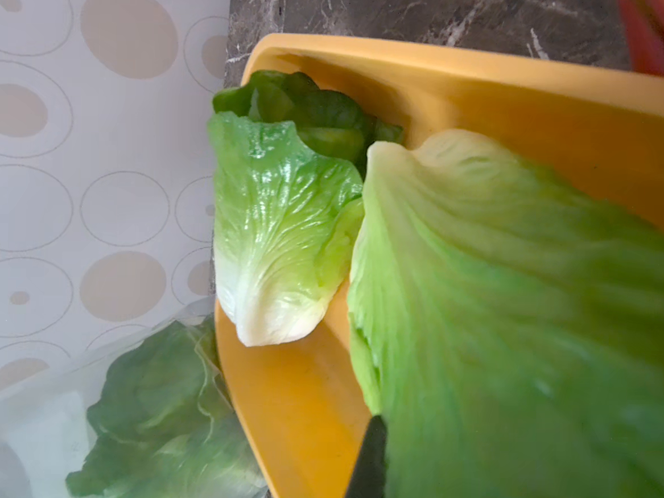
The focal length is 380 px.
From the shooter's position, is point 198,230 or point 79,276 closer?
point 79,276

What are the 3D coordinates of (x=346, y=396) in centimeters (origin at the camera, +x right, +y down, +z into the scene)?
(1.4, 10.5, 30.8)

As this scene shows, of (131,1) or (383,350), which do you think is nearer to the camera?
(383,350)

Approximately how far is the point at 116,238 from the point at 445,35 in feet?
1.845

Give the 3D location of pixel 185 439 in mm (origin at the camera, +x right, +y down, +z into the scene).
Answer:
(-103, 129, 321)

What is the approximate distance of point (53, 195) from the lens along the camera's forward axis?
571 mm

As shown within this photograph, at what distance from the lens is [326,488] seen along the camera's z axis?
259 mm

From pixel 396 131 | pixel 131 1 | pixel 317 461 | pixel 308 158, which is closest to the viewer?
pixel 308 158

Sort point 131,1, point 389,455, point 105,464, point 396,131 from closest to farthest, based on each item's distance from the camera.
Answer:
point 389,455 → point 396,131 → point 105,464 → point 131,1

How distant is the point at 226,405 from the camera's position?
1.065 ft

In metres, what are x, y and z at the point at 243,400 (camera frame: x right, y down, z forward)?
(-0.062, 0.105, 0.316)

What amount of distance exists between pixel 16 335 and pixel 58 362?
0.208 ft

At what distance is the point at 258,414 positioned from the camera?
0.306 metres

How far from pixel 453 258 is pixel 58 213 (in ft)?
2.051

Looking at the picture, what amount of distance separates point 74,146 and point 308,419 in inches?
18.61

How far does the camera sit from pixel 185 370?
0.334 m

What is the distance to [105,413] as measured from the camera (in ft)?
1.067

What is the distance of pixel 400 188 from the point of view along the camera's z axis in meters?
0.102

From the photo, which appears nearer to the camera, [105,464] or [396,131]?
[396,131]

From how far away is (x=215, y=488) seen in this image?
351 mm

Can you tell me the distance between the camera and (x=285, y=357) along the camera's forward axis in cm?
34.8

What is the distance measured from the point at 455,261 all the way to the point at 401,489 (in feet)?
0.137

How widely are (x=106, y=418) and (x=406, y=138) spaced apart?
28.5cm
